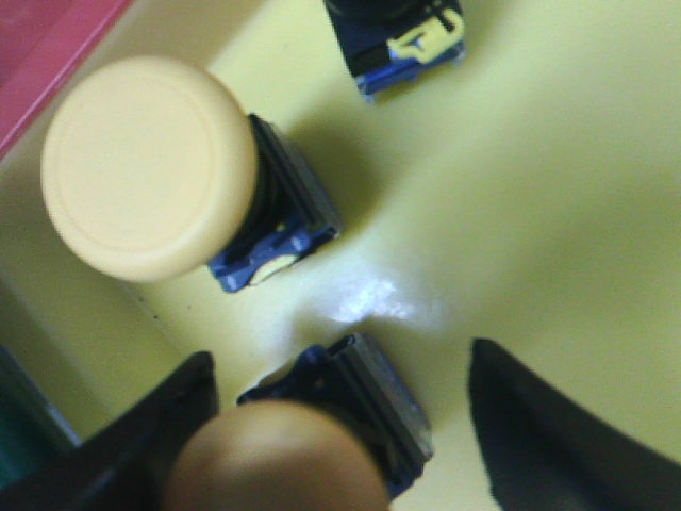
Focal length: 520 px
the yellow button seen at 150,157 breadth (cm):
3.8
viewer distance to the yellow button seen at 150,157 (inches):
3.4
